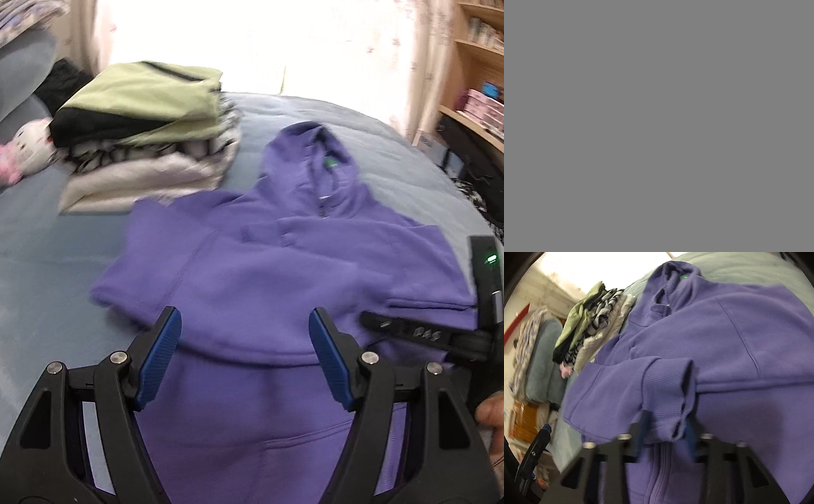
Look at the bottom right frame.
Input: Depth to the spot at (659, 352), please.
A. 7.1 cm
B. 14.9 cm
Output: B.
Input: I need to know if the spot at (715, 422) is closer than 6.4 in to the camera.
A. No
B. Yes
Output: B.
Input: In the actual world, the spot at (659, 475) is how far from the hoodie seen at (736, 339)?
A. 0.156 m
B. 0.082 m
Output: A.
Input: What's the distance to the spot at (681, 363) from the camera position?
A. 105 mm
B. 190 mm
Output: A.
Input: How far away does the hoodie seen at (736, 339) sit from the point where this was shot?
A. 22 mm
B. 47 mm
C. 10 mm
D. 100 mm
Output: D.
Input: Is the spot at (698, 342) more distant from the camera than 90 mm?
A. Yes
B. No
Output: A.
